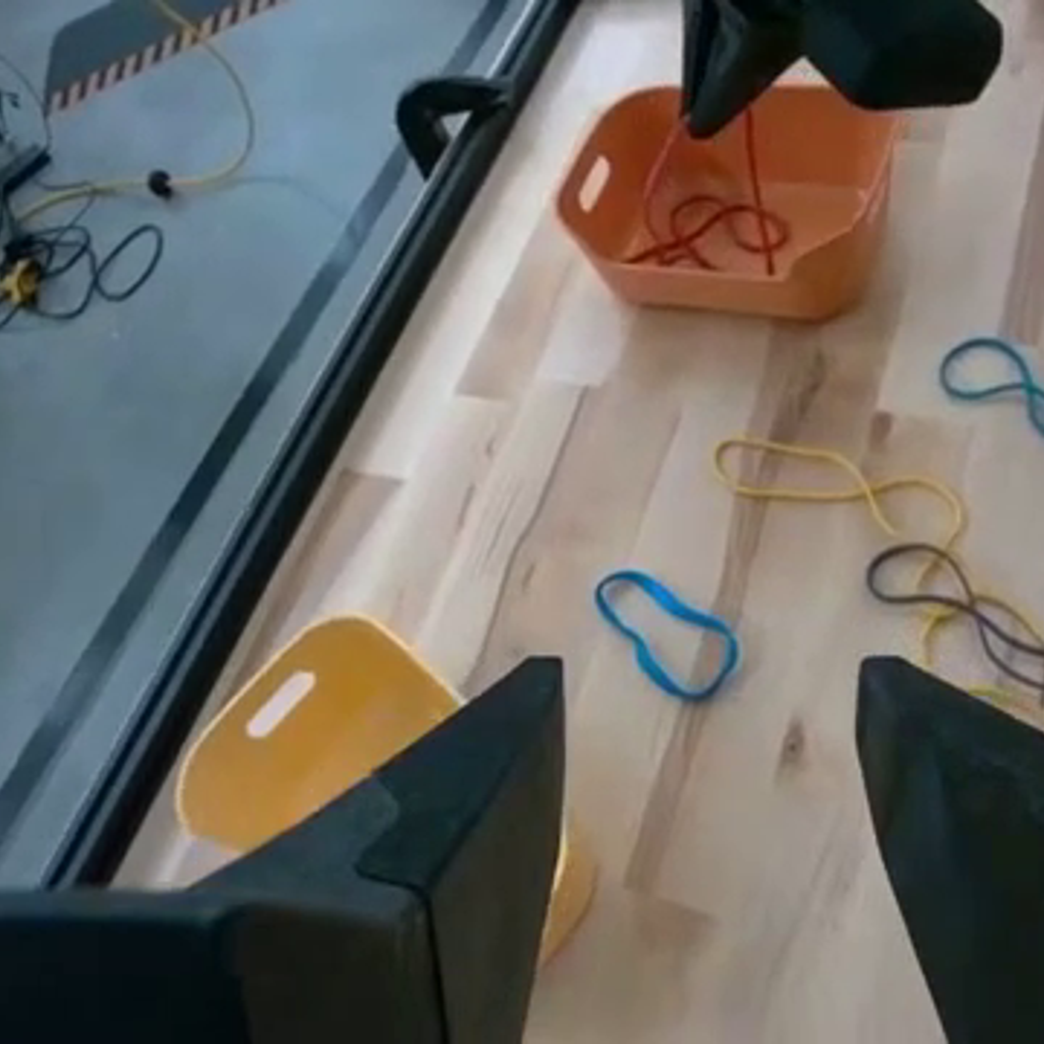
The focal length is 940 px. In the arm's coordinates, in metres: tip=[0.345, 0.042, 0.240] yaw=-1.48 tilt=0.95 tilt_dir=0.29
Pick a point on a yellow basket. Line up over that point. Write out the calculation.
Yellow basket: pixel (317, 755)
Spot straight below the gripper: (868, 982)
Gap right in the image: about -0.218 m
Gap up in the image: about 0.096 m
Image right, in the arm's axes = (cos(yaw), sin(yaw)) = (cos(-1.48), sin(-1.48)) = (0.091, -0.996)
Image up, in the arm's axes = (-sin(yaw), cos(yaw)) = (0.996, 0.091)
Move = gap right * image right + gap up * image up = -0.218 * (0.091, -0.996) + 0.096 * (0.996, 0.091) = (0.076, 0.226) m
Target = tip + move = (0.345, 0.042) + (0.076, 0.226) = (0.421, 0.268) m
Length of the move = sqrt(0.076^2 + 0.226^2) = 0.238 m
Lined up before the move (within 0.02 m)? 0.238 >= 0.02, so no
